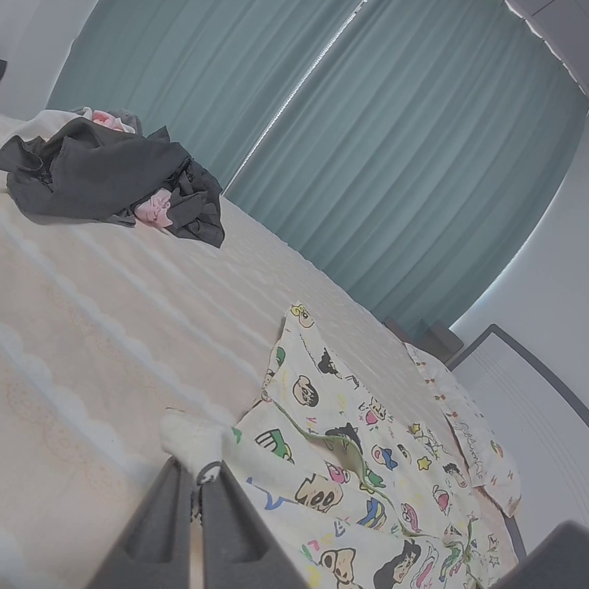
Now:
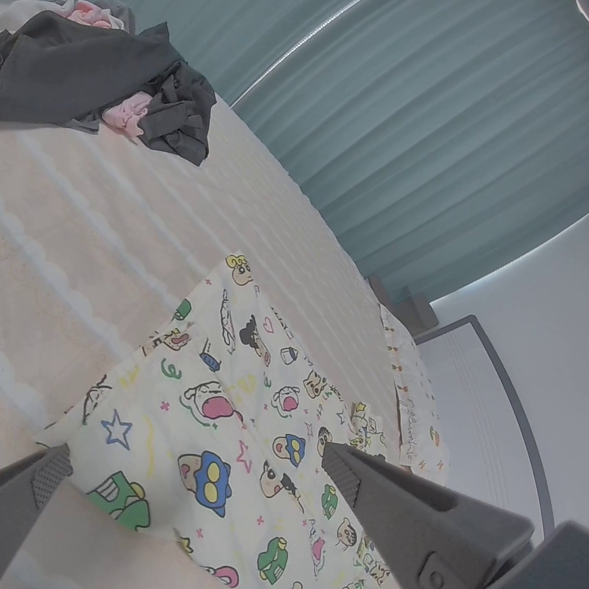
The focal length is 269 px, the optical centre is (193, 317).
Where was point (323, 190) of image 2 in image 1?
[321, 252]
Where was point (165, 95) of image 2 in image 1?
[182, 188]
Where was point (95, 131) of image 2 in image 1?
[132, 224]
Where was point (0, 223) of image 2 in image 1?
[77, 303]
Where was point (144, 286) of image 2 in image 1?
[215, 353]
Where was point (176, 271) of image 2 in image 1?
[236, 338]
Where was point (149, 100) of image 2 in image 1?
[170, 195]
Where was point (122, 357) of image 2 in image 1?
[218, 418]
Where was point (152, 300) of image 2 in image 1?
[226, 364]
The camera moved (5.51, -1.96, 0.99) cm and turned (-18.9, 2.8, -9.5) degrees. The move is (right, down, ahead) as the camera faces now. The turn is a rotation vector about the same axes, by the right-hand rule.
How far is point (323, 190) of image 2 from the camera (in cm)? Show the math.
Same point in image 1: (321, 252)
Lens distortion: too large to triangulate
Depth: about 130.8 cm
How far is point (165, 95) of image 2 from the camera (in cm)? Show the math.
Same point in image 1: (182, 188)
Lens distortion: too large to triangulate
Depth: about 35.5 cm
